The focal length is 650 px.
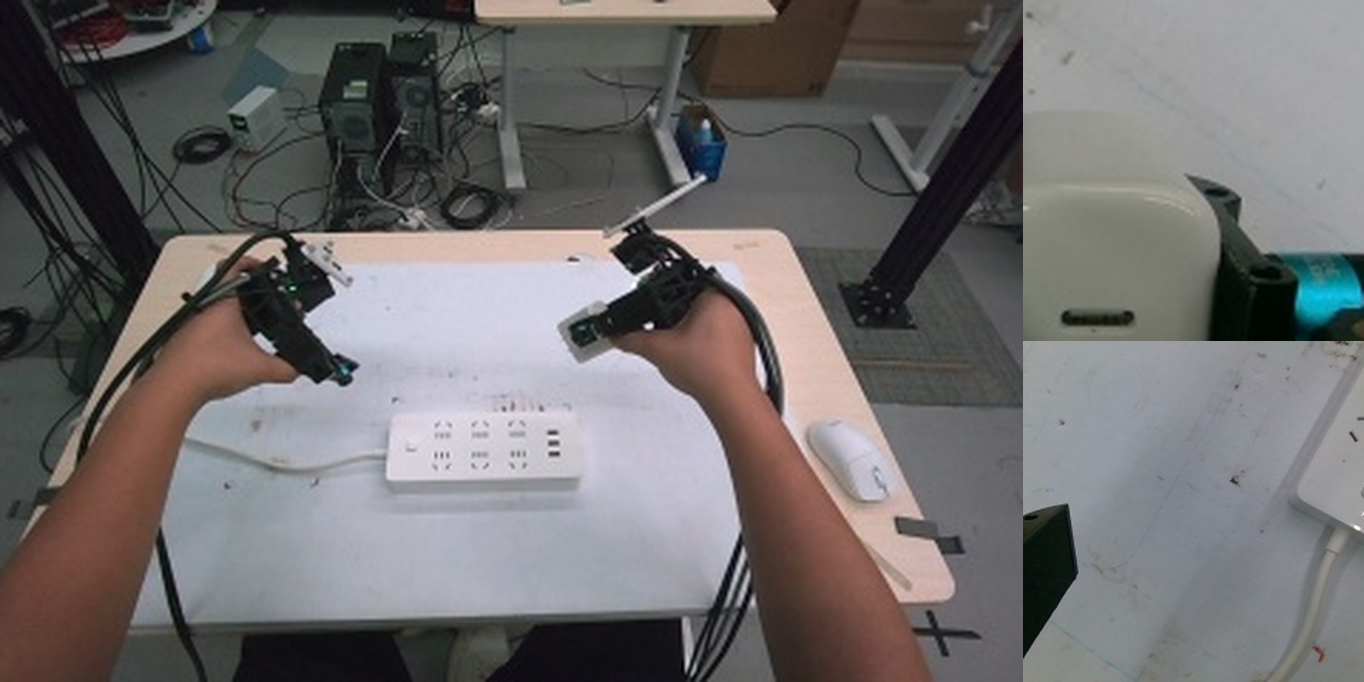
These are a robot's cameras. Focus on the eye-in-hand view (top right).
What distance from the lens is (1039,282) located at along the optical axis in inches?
3.05

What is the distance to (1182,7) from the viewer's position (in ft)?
1.023

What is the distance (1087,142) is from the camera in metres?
0.090

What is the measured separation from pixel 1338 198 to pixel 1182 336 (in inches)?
8.10

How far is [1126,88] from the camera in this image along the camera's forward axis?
0.979 ft

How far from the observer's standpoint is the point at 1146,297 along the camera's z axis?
3.21 inches

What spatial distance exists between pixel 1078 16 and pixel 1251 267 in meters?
0.250

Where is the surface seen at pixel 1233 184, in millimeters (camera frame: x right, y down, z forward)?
(15, 6, 284)

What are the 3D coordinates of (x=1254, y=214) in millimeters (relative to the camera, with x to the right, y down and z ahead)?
(23, 18, 279)

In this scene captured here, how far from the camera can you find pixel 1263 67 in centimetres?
30.1

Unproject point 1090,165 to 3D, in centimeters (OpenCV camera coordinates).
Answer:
(-1.3, -0.1, 8.2)

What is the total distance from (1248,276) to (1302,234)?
0.652ft

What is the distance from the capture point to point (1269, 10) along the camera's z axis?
1.020 feet

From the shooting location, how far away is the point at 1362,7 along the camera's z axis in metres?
0.310

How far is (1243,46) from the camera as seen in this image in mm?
305

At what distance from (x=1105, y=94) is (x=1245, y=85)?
0.060 meters

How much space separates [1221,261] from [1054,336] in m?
0.023

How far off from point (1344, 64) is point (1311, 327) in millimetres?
228
